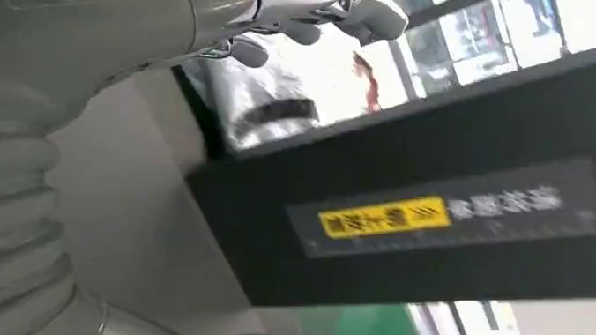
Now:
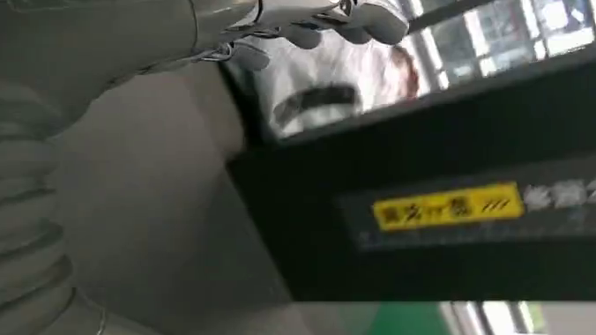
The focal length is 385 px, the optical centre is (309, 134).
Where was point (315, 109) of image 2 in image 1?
[272, 123]
